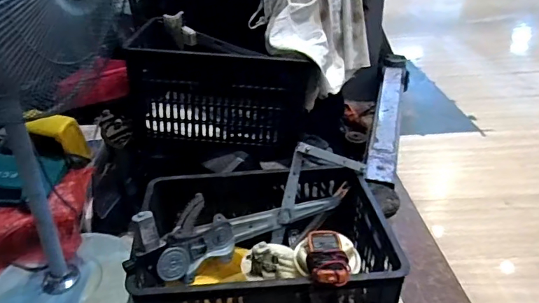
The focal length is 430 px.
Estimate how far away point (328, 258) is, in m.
0.752
